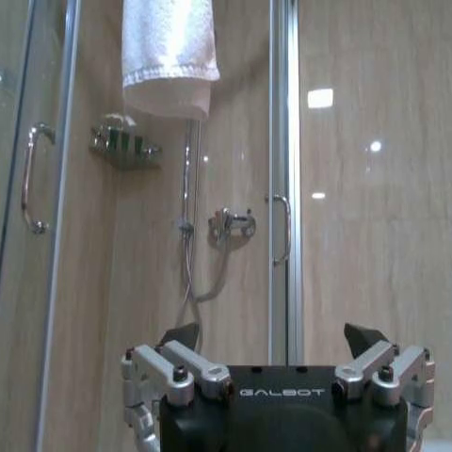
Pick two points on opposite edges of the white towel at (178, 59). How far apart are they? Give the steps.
Actual span ≈ 16.2 cm
Edge pixels: (122, 59), (216, 59)
Apparent span = 216 − 122 = 94 px
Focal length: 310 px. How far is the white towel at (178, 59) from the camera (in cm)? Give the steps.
Depth = focal length × actual span ÷ apparent span = 310 × 16.2 ÷ 94 = 53.4 cm
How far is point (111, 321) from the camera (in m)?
1.395
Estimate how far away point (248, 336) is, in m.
1.241
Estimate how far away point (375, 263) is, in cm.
119.3
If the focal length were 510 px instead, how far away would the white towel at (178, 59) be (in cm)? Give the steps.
Depth = focal length × actual span ÷ apparent span = 510 × 16.2 ÷ 94 = 87.9 cm
